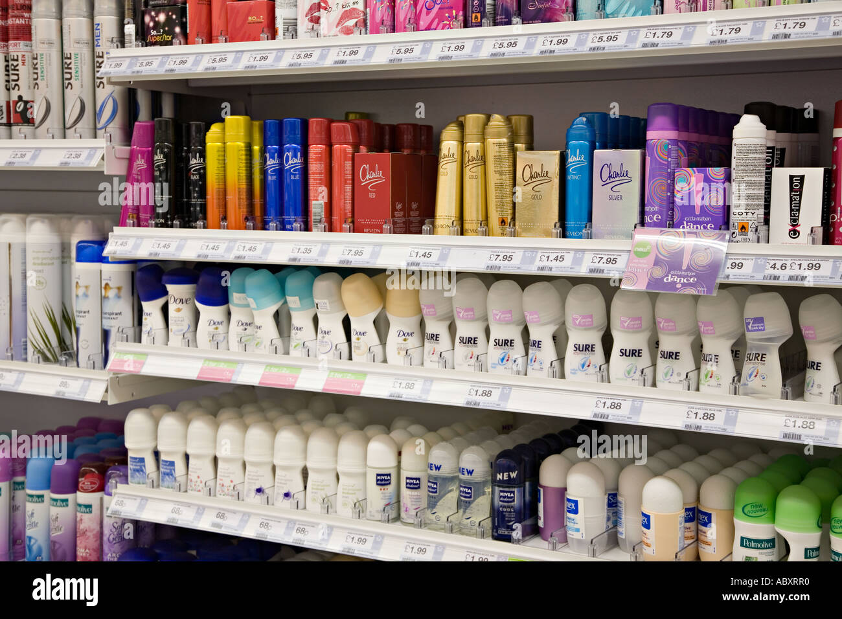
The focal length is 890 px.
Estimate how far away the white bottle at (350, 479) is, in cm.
202.1
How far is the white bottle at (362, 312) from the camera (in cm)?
203.9
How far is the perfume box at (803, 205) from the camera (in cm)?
156.7
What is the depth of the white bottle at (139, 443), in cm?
224.2
